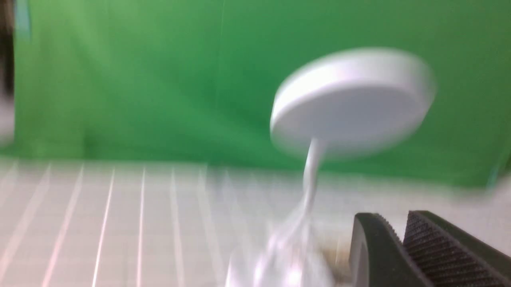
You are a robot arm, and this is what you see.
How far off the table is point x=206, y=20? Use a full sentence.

Measured up from the table, point x=206, y=20 is at 26.8 cm.

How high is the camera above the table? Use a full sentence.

The camera is 32.7 cm above the table.

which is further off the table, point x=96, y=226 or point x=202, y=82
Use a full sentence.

Of point x=96, y=226 and point x=202, y=82, point x=202, y=82 is higher.

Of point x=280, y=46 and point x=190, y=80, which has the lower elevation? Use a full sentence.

The one that's lower is point x=190, y=80.

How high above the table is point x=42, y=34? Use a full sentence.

Point x=42, y=34 is 20.4 cm above the table.

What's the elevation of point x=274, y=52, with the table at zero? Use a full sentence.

Measured up from the table, point x=274, y=52 is at 23.6 cm.

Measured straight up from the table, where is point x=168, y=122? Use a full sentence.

Measured up from the table, point x=168, y=122 is at 8.7 cm.

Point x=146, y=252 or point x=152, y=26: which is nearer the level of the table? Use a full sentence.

Of point x=146, y=252 and point x=152, y=26, point x=146, y=252 is lower.

